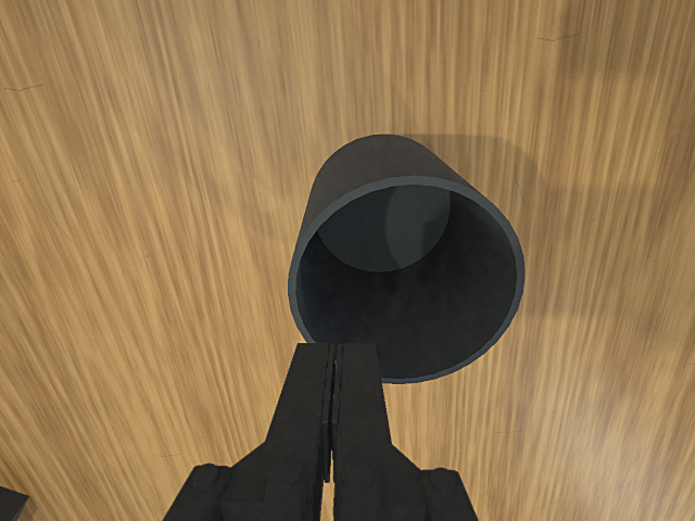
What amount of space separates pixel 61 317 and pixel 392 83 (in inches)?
10.57

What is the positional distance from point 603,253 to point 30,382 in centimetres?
42.0

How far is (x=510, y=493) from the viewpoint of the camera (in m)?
0.360

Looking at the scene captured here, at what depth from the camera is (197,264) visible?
259 mm

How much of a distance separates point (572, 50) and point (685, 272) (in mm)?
171

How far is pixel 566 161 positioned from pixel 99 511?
478 millimetres

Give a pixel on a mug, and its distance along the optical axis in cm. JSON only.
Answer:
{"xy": [403, 261], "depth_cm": 25.5}

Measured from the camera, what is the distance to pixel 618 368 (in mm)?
300

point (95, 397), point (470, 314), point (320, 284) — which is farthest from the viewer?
point (95, 397)

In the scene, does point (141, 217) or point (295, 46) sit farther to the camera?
point (141, 217)

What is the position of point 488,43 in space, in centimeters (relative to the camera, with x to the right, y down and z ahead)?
(7.4, -11.3, 20.7)

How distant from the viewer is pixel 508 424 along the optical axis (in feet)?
1.061

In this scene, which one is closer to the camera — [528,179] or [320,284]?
[320,284]

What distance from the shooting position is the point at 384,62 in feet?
0.690

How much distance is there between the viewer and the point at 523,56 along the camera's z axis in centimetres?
21.0

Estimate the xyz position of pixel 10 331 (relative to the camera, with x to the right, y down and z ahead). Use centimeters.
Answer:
(-23.8, 5.0, 28.0)

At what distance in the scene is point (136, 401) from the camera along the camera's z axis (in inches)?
12.13

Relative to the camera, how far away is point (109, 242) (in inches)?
9.92
